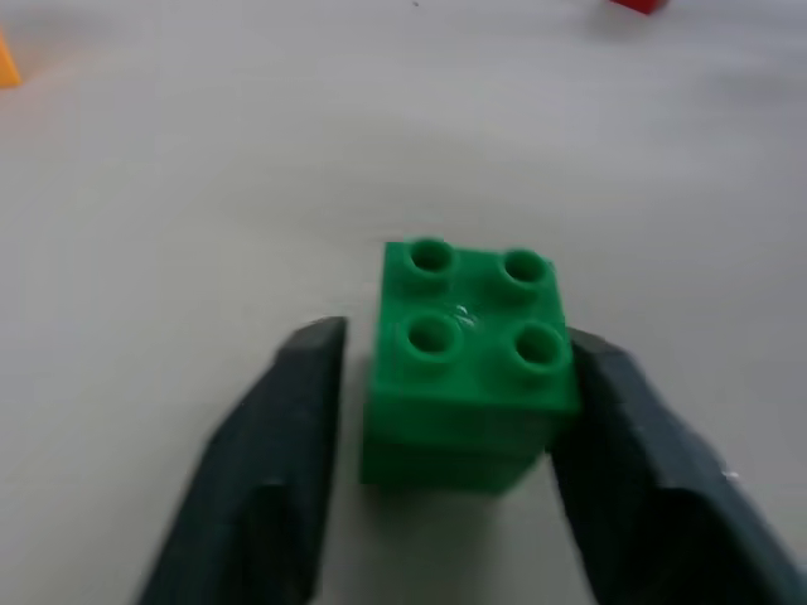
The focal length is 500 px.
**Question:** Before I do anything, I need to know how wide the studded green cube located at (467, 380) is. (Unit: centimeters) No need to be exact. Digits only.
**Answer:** 3

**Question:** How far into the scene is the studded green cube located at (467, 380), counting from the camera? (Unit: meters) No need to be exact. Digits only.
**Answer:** 0.08

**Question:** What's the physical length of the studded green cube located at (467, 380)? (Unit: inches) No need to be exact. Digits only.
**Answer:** 2

